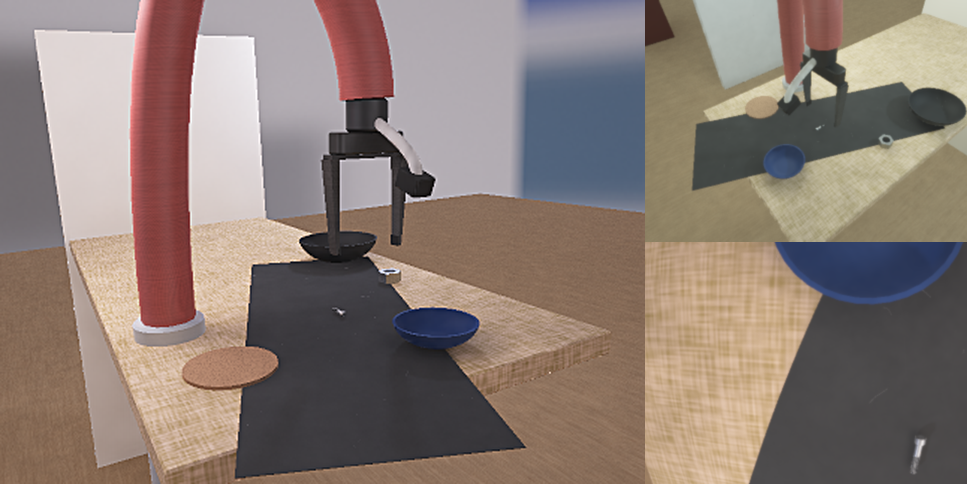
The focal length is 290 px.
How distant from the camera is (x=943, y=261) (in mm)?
129

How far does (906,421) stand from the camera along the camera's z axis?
0.181m

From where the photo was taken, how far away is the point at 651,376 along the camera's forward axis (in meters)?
0.213

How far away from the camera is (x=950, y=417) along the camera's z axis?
0.174m

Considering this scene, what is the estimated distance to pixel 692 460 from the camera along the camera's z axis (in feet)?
0.751

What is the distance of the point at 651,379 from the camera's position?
214 millimetres
